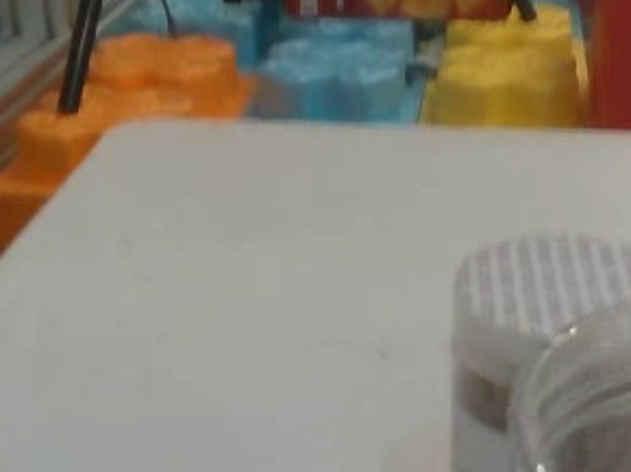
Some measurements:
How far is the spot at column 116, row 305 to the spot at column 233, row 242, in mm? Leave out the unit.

79

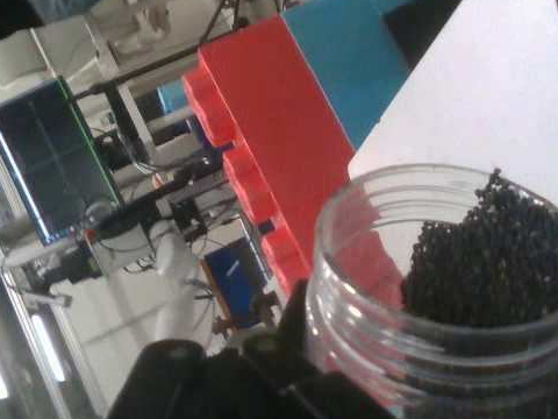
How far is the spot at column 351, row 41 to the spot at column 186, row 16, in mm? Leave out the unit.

1821

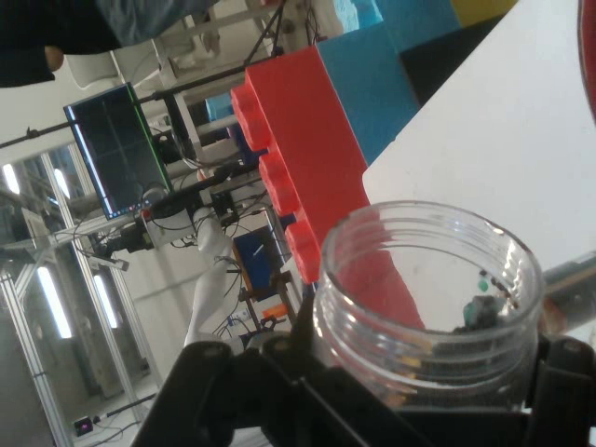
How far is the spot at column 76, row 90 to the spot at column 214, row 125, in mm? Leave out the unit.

861

